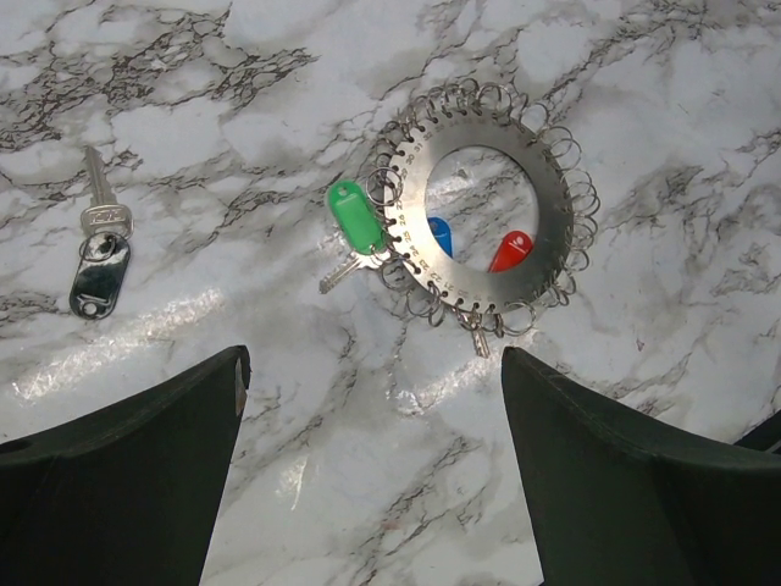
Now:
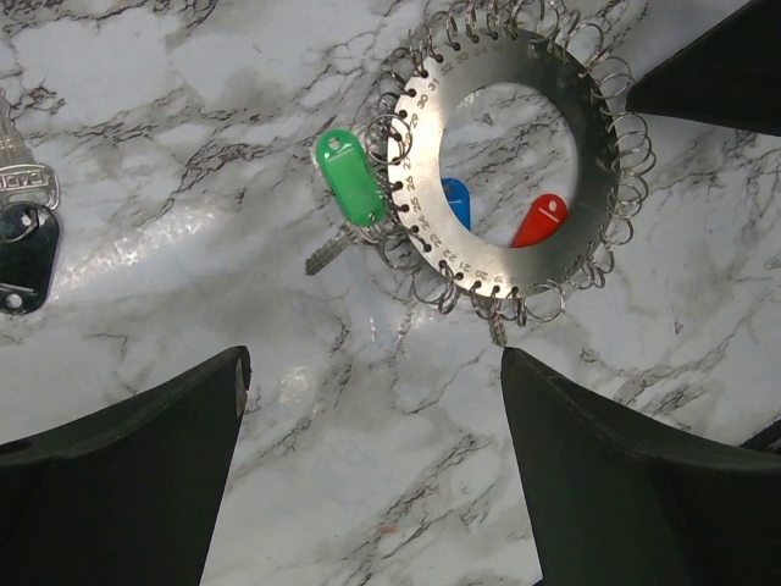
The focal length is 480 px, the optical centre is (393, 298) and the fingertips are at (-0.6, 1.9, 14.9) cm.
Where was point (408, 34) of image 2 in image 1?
[398, 112]
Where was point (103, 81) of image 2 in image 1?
[171, 146]
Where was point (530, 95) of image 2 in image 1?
[495, 156]
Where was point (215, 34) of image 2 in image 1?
[255, 114]
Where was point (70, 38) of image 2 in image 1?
[151, 117]
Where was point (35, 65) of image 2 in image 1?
[125, 136]
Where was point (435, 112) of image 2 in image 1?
[420, 167]
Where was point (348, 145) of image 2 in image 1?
[353, 193]
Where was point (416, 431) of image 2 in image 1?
[414, 432]
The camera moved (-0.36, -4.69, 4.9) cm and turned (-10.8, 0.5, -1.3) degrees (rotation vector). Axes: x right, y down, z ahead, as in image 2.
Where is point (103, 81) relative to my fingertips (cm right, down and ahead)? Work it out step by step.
Same point in image 1: (171, 146)
Lens distortion: small
Without the rotation = (171, 146) rotated by (10.8, -0.5, 1.3) degrees = (152, 32)
Shift in x = 152 - 103 = 49 px
Pixels from centre = 152 - 393 = -241 px
Depth = (focal length × move right - pixels from centre × move ahead) / shift = (480 × (-0.36) - (-241) × 4.9) / 49 = (-172.8 - (-1180.9)) / 49 = 1008.1 / 49 = 20.6 cm
Right of the camera ≈ -12.7 cm
Down from the camera ≈ -9.5 cm
From the fingertips = (right, down, depth) - fingertips = (-12.7, -9.5, 20.6) - (-0.6, 1.9, 14.9) = (-12.1, -11.4, 5.7) cm
Between the fingers? no
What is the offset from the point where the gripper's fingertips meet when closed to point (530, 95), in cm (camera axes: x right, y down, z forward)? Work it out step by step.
Same point in image 1: (495, 156)
Lens distortion: small
Without the rotation = (495, 156) rotated by (10.8, -0.5, 1.3) degrees = (503, 53)
Shift in y = 53 - 95 = -42 px
Pixels from centre = 53 - 298 = -245 px
Depth = (focal length × move down - pixels from centre × move ahead) / shift = (480 × (-4.69) - (-245) × 4.9) / (-42) = (-2251.2 - (-1200.5)) / (-42) = -1050.7 / (-42) = 25.0 cm
Right of the camera = (x - centre x) × depth / focal length = (530 - 393) × 25.0 / 480 = 7.1 cm
Down from the camera = (y - centre y) × depth / focal length = (95 - 298) × 25.0 / 480 = -10.6 cm
From the fingertips = (right, down, depth) - fingertips = (7.1, -10.6, 25.0) - (-0.6, 1.9, 14.9) = (7.7, -12.5, 10.1) cm
Between the fingers? no
